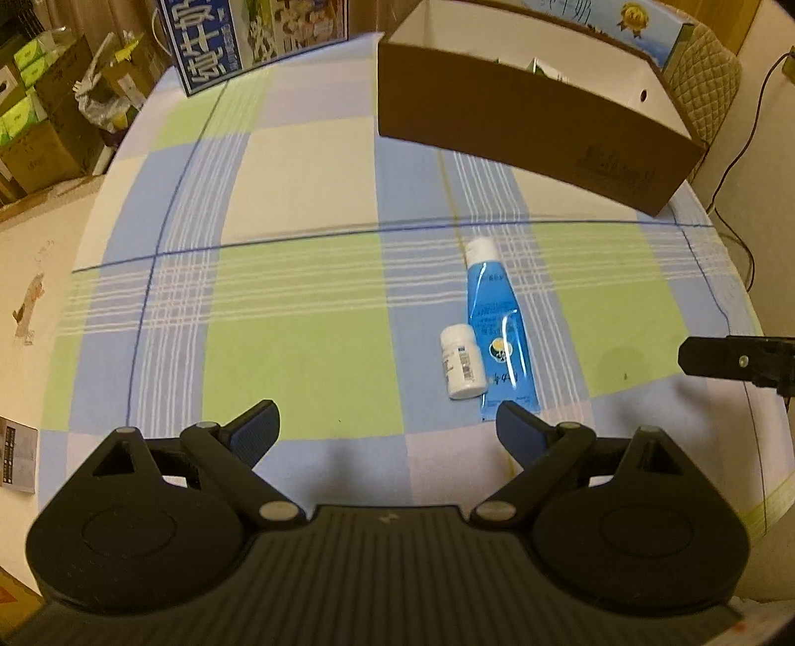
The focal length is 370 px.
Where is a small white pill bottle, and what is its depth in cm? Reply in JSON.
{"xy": [462, 362], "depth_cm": 24.2}
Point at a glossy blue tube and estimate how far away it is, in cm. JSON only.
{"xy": [495, 317], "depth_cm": 27.3}
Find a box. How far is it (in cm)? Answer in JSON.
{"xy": [219, 39], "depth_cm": 37.4}
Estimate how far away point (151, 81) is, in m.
0.744
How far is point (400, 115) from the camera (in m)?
0.347
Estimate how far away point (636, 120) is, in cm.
25.4
